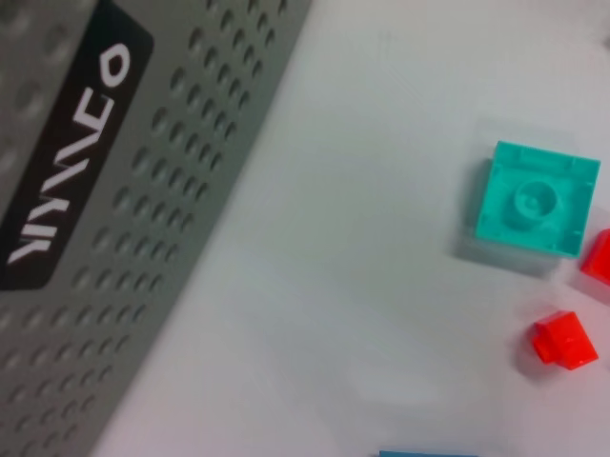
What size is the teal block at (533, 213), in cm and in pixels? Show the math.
Actual span ~ 3.1 cm
Edges: (526, 247), (547, 151)
Span in the image = sqrt((547 - 526)**2 + (247 - 151)**2) = 98 px
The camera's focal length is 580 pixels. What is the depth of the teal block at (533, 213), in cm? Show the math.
Distance from the camera = focal length * actual span / span in the image = 580 * 3.1 / 98 = 18.3 cm
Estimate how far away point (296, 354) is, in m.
0.202
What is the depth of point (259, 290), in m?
0.207
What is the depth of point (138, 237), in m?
0.151
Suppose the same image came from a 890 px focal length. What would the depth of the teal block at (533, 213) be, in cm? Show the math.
Distance from the camera = focal length * actual span / span in the image = 890 * 3.1 / 98 = 28.2 cm
